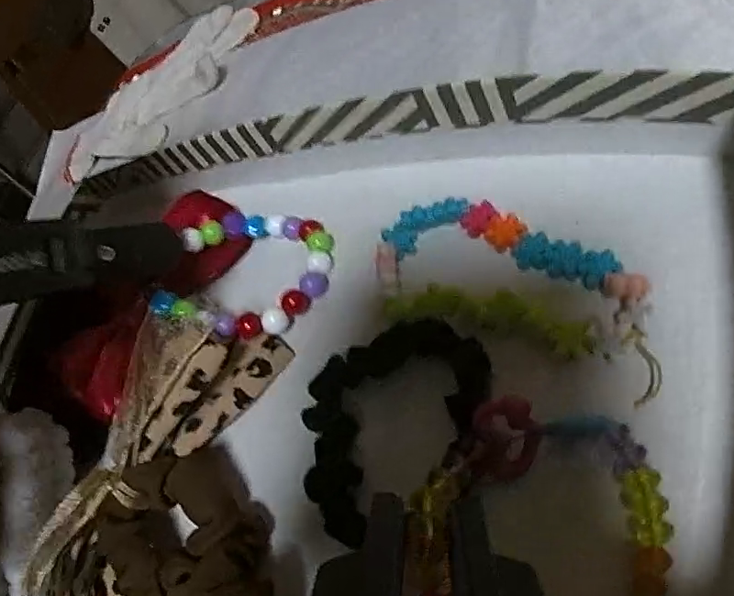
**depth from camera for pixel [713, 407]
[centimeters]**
About 12.1 centimeters.

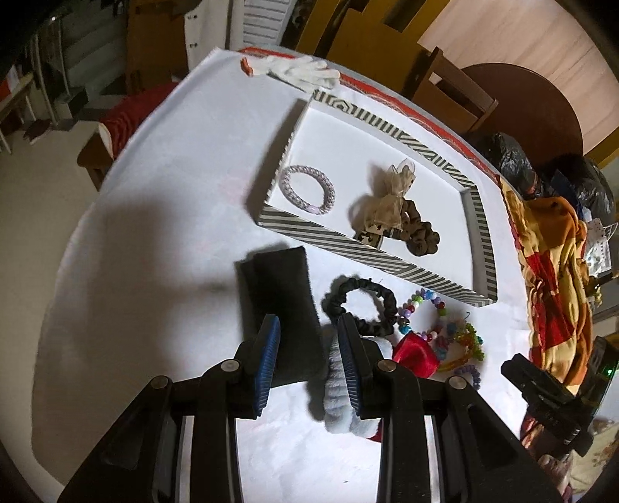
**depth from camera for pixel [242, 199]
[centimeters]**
About 21.8 centimeters.

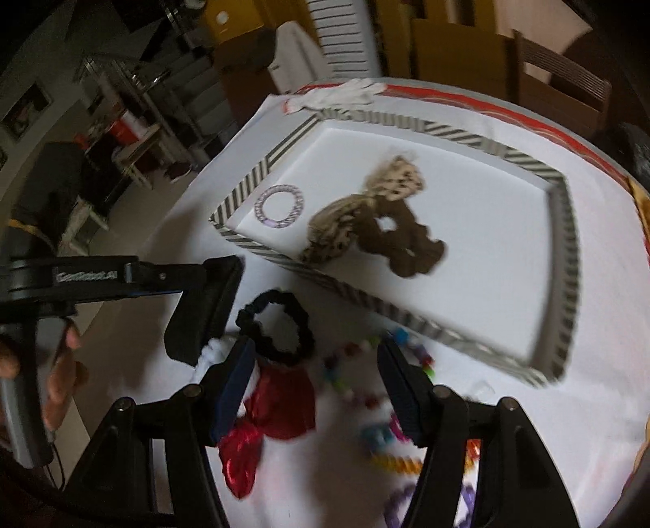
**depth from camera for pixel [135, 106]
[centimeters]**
About 159.0 centimeters.

